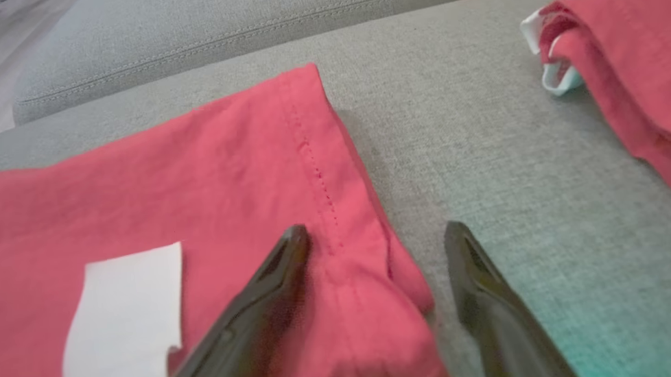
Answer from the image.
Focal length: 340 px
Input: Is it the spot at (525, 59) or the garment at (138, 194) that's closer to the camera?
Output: Should be the garment at (138, 194).
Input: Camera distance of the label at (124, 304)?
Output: Maybe 97 mm.
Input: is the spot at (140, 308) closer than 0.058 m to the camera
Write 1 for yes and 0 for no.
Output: 0
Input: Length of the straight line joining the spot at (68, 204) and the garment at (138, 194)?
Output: Best guess: 24 mm.
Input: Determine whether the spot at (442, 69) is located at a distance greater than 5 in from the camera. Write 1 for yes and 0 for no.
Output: 1
